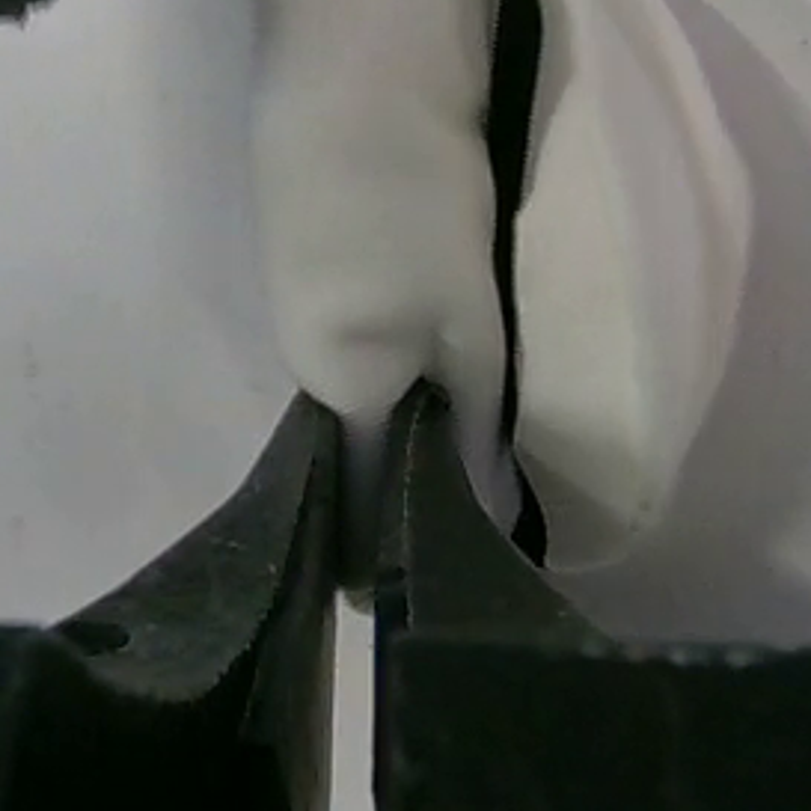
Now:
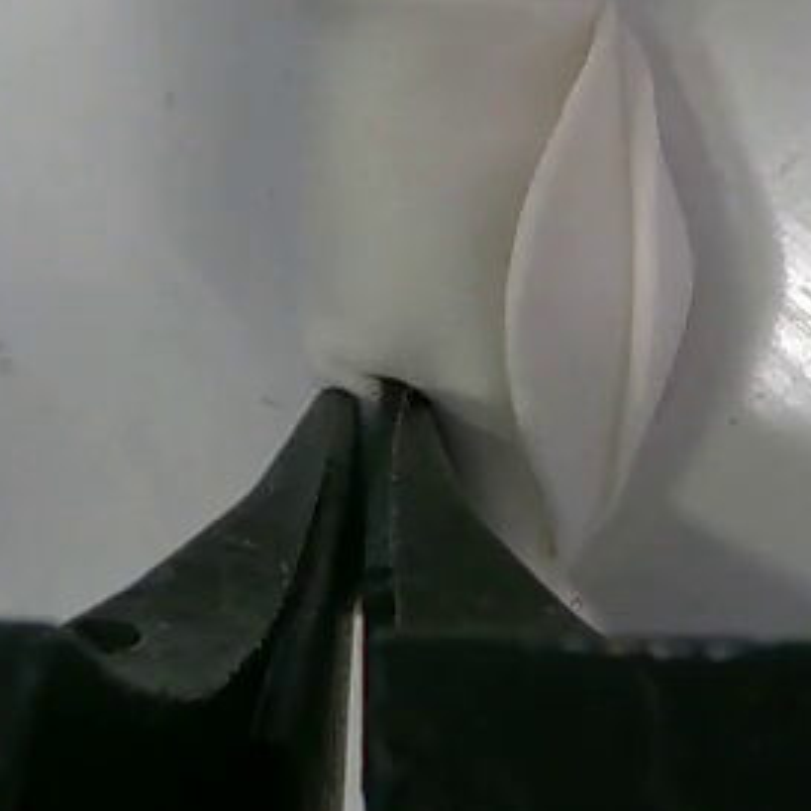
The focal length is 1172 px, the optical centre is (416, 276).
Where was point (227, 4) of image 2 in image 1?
[210, 3]
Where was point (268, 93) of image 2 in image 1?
[247, 86]
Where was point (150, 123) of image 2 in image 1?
[147, 124]
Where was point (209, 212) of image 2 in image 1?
[200, 207]
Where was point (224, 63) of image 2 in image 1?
[209, 61]
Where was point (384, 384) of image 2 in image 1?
moved
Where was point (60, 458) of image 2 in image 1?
[81, 458]
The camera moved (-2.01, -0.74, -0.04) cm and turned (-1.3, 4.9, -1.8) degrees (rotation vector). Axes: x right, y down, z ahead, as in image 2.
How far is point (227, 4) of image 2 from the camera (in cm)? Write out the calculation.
Same point in image 1: (210, 3)
Lens distortion: small
Without the rotation = (210, 3) rotated by (1.3, -4.9, 1.8) degrees = (113, -39)
Disparity in x = 113 - 227 = -114 px
Pixels from centre = 113 - 416 = -303 px
Depth = (focal length * move right - pixels from centre * move ahead) / disparity = (1172 * (-2.01) - (-303) * (-0.04)) / (-114) = (-2355.72 - 12.12) / (-114) = -2367.84 / (-114) = 20.8 cm
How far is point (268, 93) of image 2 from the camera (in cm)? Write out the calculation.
Same point in image 1: (247, 86)
Lens distortion: small
Without the rotation = (247, 86) rotated by (1.3, -4.9, 1.8) degrees = (149, 48)
Disparity in x = 149 - 268 = -119 px
Pixels from centre = 149 - 416 = -267 px
Depth = (focal length * move right - pixels from centre * move ahead) / disparity = (1172 * (-2.01) - (-267) * (-0.04)) / (-119) = (-2355.72 - 10.68) / (-119) = -2366.4 / (-119) = 19.9 cm
